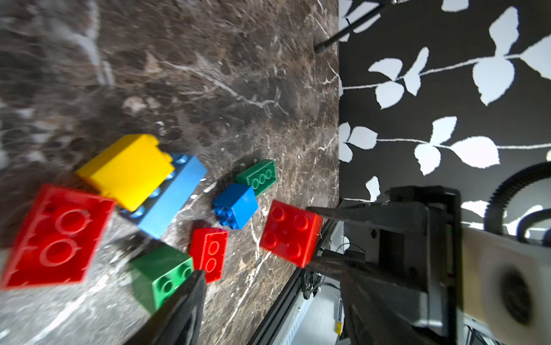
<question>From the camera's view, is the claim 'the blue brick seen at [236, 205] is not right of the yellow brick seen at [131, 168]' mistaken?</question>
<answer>Yes.</answer>
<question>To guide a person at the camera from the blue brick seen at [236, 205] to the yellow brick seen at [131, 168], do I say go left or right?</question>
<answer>Left.</answer>
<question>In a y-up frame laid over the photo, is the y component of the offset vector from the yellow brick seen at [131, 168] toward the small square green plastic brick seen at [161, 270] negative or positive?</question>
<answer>Negative.</answer>
